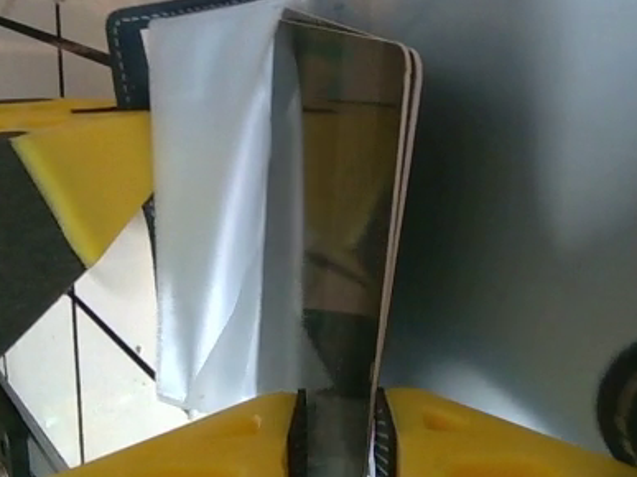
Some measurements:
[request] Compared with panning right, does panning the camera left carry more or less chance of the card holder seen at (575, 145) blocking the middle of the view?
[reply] less
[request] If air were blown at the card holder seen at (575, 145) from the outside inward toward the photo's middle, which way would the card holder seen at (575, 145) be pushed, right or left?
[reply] left
